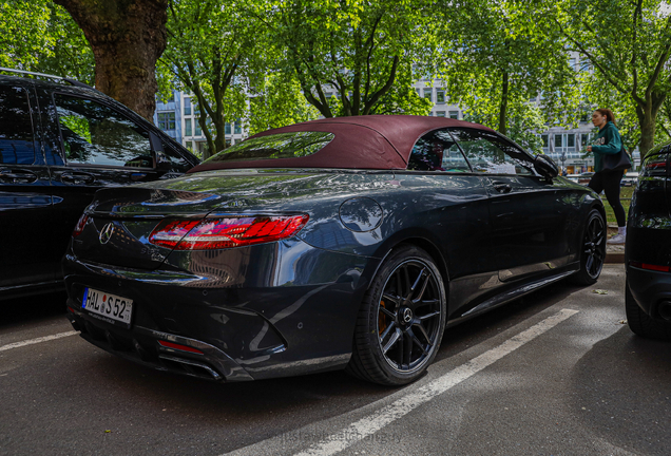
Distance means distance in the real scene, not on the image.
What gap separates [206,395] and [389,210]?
4.38ft

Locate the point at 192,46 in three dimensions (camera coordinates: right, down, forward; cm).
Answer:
(-508, -644, 1980)

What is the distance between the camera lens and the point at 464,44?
2070 cm

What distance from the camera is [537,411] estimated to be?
103 inches

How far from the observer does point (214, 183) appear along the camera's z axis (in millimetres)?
2771

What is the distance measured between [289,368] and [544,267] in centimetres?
262

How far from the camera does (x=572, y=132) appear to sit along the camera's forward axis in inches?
2859

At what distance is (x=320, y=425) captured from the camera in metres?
2.48

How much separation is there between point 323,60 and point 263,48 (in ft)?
12.5

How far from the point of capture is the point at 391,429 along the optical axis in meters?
2.43

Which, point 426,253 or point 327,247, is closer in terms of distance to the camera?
point 327,247

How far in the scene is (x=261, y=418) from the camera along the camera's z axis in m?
2.57

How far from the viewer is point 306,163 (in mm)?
3168

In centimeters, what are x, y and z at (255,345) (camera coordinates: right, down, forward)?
(-34, 50, 235)

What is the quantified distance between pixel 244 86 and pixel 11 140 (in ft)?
79.9

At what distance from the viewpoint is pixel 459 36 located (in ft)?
66.1

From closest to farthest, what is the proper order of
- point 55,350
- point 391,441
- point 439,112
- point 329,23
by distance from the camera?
point 391,441, point 55,350, point 329,23, point 439,112

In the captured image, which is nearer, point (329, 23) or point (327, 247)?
point (327, 247)

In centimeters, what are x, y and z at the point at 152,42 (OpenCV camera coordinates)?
(-279, -282, 847)

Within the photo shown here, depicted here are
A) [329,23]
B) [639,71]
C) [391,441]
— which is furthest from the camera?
[639,71]

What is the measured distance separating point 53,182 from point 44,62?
22829 millimetres

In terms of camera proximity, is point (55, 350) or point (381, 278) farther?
point (55, 350)

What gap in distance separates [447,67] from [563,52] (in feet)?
15.2
